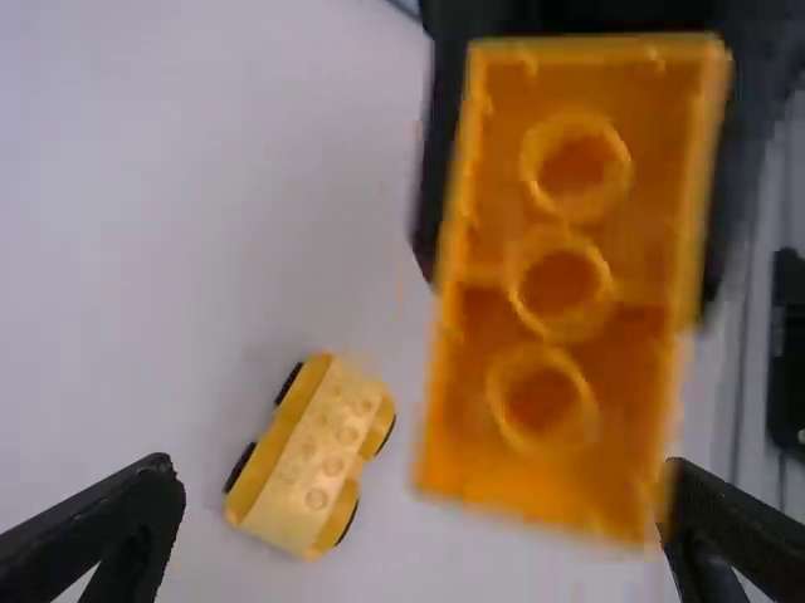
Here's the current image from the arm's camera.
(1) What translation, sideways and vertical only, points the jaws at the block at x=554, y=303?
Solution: 0.8 in to the right, 1.6 in up.
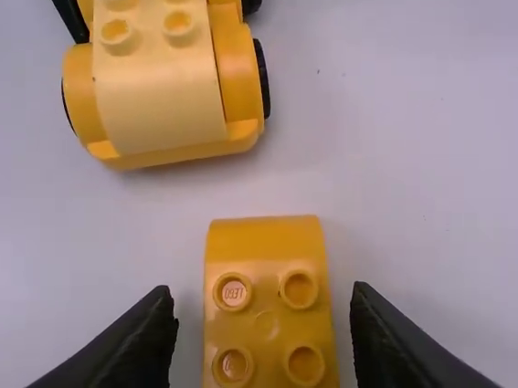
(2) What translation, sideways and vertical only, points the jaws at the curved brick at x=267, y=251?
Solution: 0.0 in to the right, 0.6 in up.
